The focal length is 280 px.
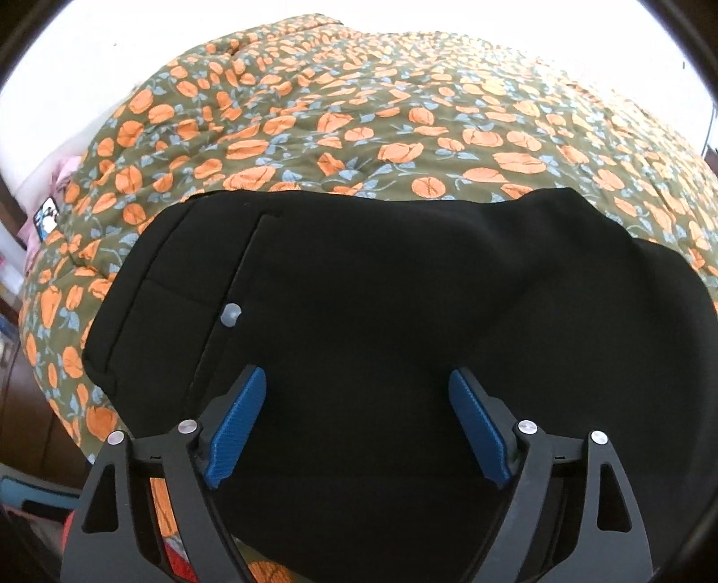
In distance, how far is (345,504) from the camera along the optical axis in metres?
0.085

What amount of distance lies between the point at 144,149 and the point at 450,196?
399 millimetres

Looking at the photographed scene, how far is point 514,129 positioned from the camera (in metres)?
0.249

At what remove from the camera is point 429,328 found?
0.114 m

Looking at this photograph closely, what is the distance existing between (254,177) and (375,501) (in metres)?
0.268

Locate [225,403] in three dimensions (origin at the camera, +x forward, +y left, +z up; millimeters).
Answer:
(82, 44, -36)

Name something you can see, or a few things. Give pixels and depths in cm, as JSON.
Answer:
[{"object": "bed cover", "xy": [404, 112], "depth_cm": 28.8}]

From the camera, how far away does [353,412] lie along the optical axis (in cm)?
10.3

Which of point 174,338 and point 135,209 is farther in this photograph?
point 135,209

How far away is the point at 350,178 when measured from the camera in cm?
23.1

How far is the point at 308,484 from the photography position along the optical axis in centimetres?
9.0

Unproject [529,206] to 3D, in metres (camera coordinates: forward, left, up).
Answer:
(0.138, -0.105, 0.055)

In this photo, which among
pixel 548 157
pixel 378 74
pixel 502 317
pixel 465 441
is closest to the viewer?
pixel 465 441

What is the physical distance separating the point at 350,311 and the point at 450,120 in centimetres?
28.9

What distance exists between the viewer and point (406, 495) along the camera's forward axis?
8.5 cm

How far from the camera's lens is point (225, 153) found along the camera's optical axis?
278 millimetres

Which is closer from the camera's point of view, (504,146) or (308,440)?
(308,440)

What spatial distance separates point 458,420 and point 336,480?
0.175ft
